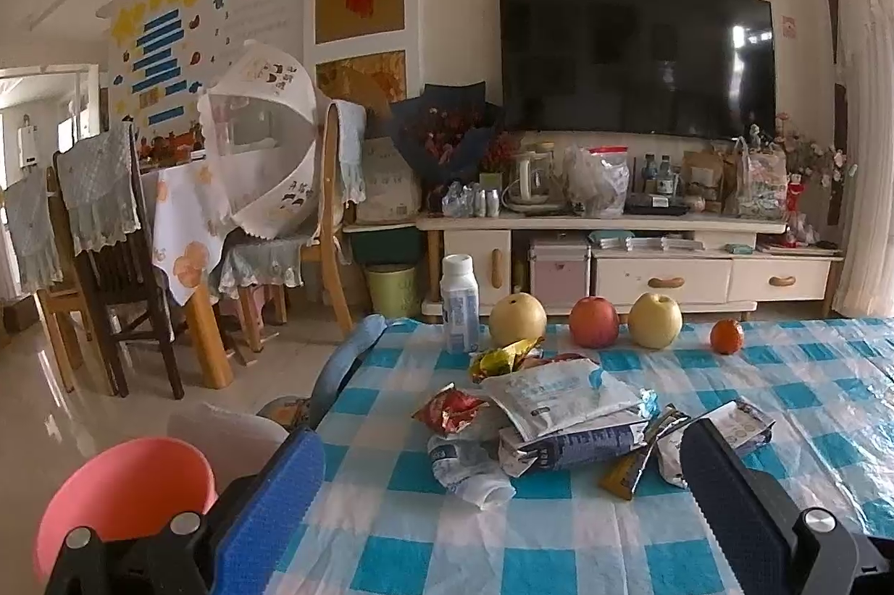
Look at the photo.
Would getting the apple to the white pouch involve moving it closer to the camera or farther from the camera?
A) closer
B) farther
A) closer

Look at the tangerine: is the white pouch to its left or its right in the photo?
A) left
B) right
A) left

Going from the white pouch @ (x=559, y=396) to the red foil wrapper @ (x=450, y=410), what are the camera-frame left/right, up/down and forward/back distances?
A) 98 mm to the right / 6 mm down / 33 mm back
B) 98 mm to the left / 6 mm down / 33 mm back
B) 98 mm to the left / 6 mm down / 33 mm back

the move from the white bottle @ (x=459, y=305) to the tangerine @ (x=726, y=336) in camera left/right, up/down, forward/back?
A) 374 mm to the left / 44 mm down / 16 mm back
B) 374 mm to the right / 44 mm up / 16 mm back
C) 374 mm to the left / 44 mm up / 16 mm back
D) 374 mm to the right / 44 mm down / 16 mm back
D) 374 mm to the right / 44 mm down / 16 mm back

